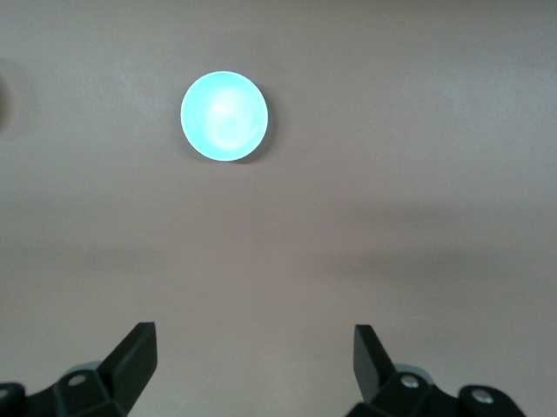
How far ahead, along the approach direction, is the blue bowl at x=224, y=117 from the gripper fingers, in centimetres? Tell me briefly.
That'd be 35.5 centimetres.

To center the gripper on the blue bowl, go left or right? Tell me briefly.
The blue bowl? left.

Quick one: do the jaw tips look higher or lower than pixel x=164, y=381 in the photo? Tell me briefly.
In the photo, the jaw tips appear higher than pixel x=164, y=381.

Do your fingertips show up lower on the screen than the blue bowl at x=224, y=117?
Yes.

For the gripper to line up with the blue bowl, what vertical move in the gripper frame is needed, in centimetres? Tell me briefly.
Offset is 15.6 centimetres up.

